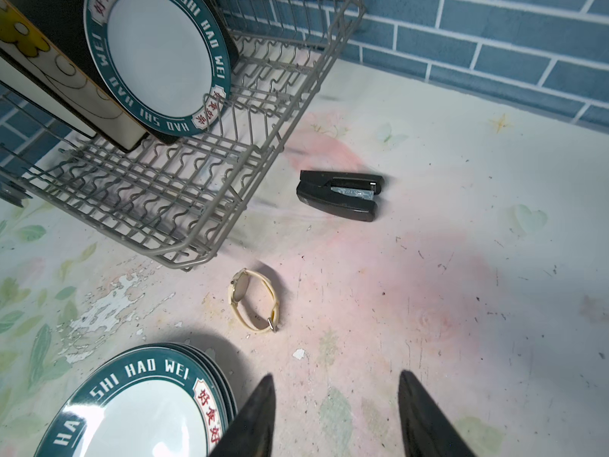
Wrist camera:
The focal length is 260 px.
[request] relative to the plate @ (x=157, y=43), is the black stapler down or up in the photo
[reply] down
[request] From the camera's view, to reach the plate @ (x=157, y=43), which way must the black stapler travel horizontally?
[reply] left
